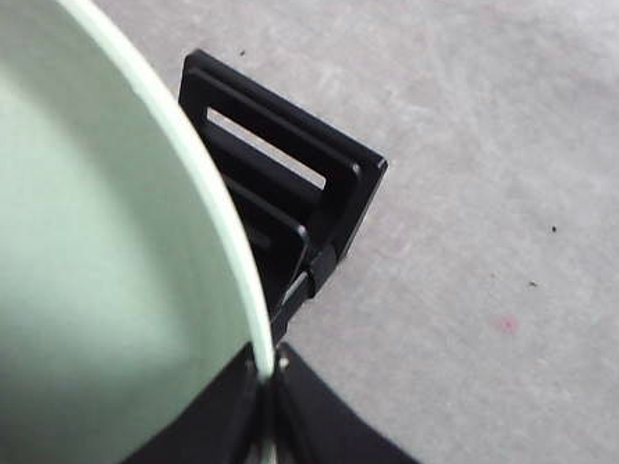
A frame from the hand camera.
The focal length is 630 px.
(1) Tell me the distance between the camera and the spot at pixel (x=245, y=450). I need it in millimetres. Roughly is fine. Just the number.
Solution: 102
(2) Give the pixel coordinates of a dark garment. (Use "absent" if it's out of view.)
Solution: absent
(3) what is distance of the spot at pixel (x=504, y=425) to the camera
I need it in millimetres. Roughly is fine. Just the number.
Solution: 322
